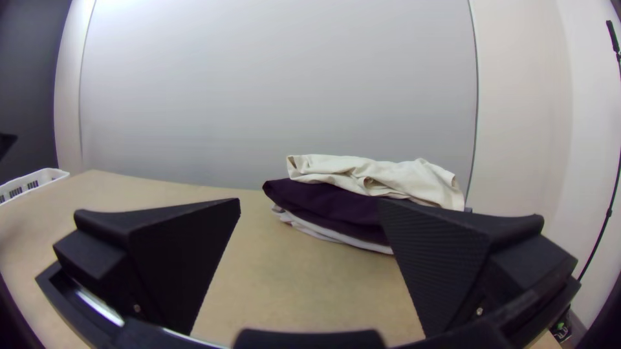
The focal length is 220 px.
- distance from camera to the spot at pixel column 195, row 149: 69.2 centimetres.
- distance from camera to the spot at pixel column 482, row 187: 63.6 centimetres.
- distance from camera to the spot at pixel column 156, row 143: 69.3 centimetres.
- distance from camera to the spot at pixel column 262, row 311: 19.5 centimetres.
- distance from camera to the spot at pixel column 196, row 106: 66.8 centimetres.
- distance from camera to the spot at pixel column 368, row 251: 31.7 centimetres.
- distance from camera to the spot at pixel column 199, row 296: 6.3 centimetres.
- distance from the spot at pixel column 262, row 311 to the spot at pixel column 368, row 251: 19.0 centimetres.
